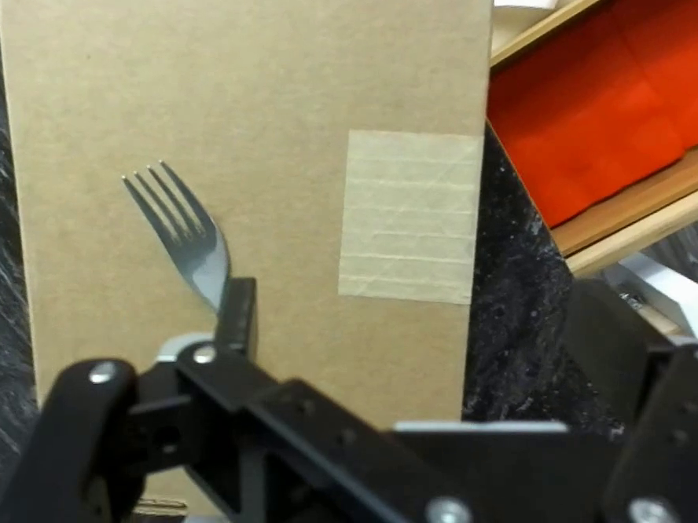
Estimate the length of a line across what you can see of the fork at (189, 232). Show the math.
True span ~ 2.6 cm
Endpoints: (165, 248), (212, 219)
Span in pixels = sqrt((212 - 165)**2 + (248 - 219)**2) = 55 px
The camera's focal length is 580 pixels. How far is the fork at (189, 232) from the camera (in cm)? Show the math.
Distance = focal length * true span / span in pixels = 580 * 2.6 / 55 = 27.4 cm
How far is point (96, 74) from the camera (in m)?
0.251
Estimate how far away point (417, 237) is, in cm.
25.6
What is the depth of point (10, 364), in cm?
38.2
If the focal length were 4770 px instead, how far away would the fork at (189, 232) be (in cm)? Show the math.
Distance = focal length * true span / span in pixels = 4770 * 2.6 / 55 = 225.5 cm
